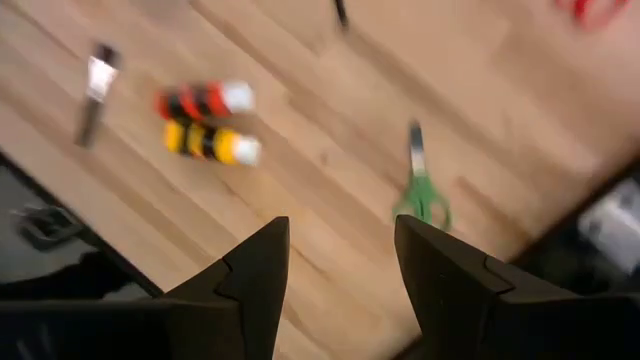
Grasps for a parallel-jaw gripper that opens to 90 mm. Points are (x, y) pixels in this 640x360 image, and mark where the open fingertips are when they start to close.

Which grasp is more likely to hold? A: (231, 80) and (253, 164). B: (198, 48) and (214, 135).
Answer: A

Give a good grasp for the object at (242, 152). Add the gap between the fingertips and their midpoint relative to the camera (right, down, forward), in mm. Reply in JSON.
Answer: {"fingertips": [[203, 83], [227, 165]], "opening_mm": 90, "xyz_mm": [-110, -57, 350]}

